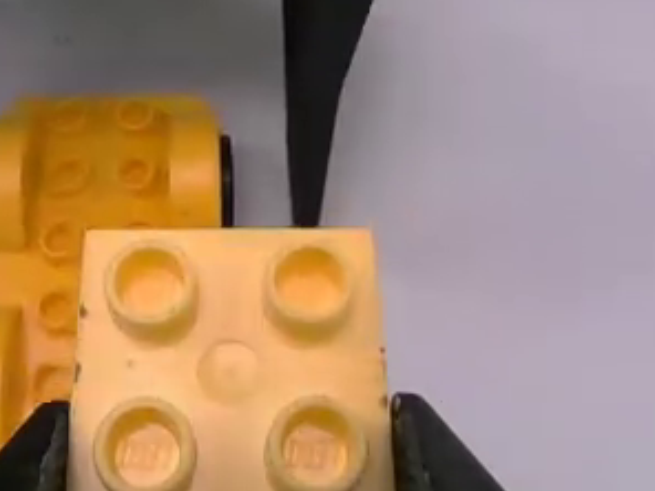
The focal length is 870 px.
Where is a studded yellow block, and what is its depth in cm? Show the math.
Location: (231, 489)
Edge pixels: (71, 440), (388, 440)
Apparent span = 388 − 71 = 317 px
Real span ≈ 3.1 cm
Distance = focal length × real span ÷ apparent span = 870 × 3.1 ÷ 317 = 8.5 cm
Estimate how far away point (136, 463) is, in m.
0.083
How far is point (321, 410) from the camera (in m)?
0.083
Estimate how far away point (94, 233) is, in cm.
9.4
